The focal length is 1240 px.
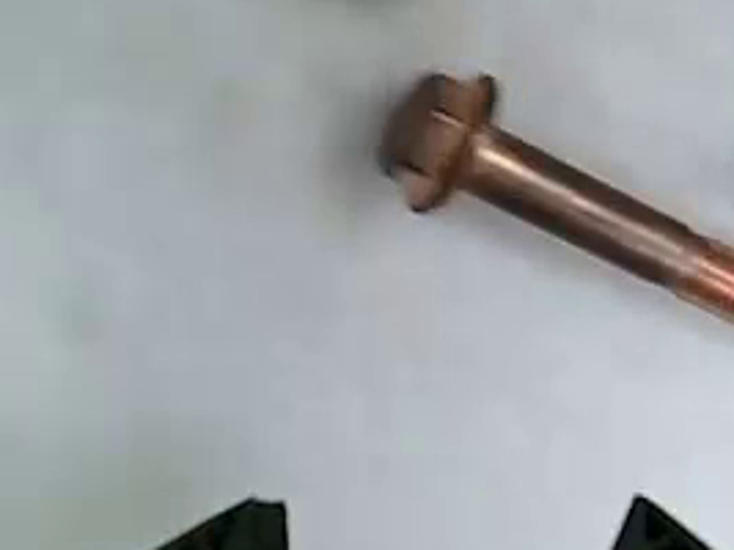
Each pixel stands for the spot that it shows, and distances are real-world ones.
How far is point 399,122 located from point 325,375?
4.0cm

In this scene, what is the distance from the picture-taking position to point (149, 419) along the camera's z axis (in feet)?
0.622

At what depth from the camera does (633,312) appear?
0.613ft

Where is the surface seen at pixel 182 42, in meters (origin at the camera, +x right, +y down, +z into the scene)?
(-0.025, -0.032, 0.174)

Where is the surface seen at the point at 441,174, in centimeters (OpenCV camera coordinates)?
(1.0, -1.3, 16.6)

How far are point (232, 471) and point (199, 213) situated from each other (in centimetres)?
4.2

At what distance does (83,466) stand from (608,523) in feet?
0.275

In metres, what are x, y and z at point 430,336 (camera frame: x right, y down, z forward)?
(0.010, 0.009, 0.187)

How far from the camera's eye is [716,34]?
0.577 ft

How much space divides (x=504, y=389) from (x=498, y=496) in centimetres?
1.8

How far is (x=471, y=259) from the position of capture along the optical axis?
7.24 inches

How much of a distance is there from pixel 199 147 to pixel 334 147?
1.9cm

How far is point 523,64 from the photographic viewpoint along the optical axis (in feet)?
0.577

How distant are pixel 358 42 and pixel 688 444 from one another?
3.16 inches

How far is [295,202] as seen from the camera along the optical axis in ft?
0.592

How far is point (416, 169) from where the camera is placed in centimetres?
16.8

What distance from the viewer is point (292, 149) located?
0.585ft

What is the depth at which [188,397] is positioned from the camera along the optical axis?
0.619 feet
